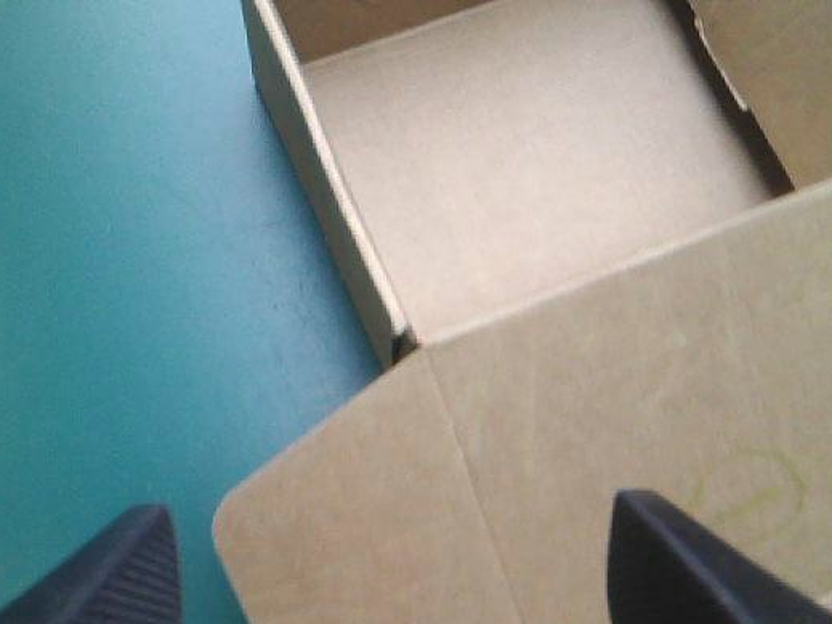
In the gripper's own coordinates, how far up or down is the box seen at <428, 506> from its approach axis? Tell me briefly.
It's 0.095 meters down in the gripper's frame.

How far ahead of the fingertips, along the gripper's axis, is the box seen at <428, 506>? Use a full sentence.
The box seen at <428, 506> lies ahead of the gripper tips, along the gripper axis, by 0.163 meters.

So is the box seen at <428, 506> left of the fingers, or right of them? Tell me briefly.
The box seen at <428, 506> lies to the gripper's right.

